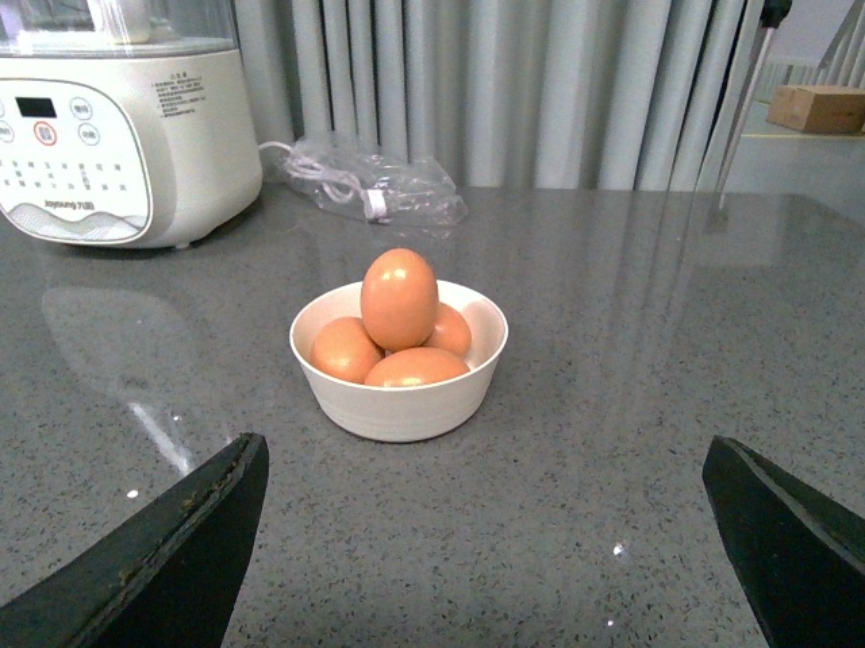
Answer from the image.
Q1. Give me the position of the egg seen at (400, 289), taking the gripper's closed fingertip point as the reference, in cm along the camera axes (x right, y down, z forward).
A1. (-2.5, -4.4, 17.7)

